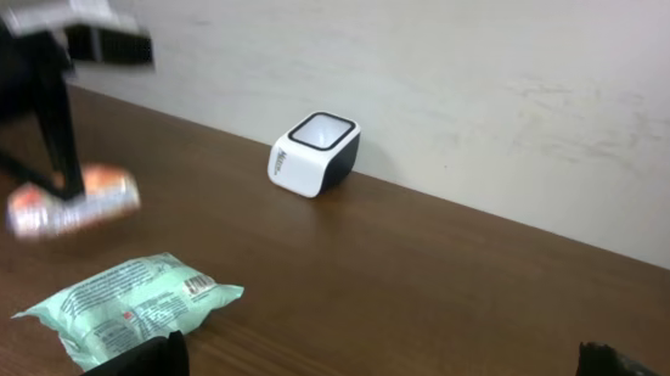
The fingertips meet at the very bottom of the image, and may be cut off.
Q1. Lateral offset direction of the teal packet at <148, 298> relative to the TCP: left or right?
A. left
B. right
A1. A. left

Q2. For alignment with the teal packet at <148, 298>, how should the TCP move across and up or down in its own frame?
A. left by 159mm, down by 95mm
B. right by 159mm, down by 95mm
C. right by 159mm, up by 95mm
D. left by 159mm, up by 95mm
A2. A. left by 159mm, down by 95mm

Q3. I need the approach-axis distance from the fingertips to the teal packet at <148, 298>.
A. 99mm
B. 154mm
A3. B. 154mm

